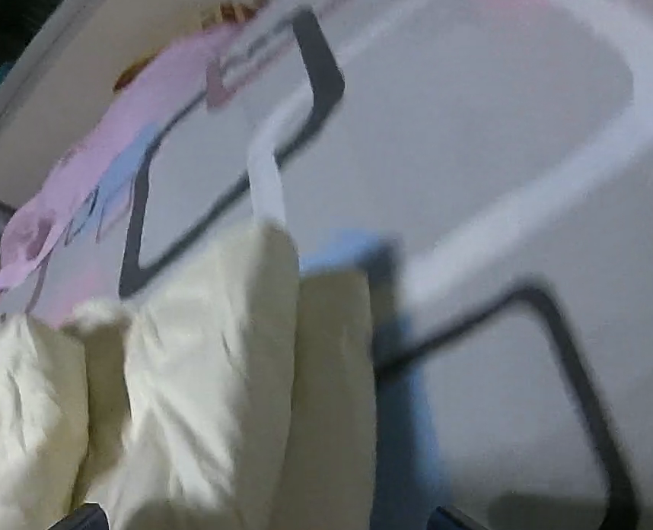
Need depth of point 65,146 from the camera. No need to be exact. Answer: Close to 191 centimetres.
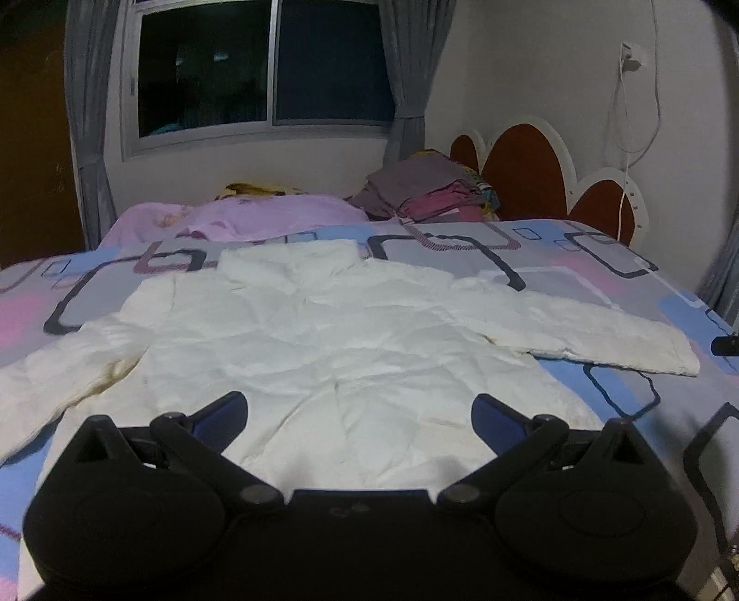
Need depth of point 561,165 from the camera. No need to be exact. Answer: Close to 120 centimetres.
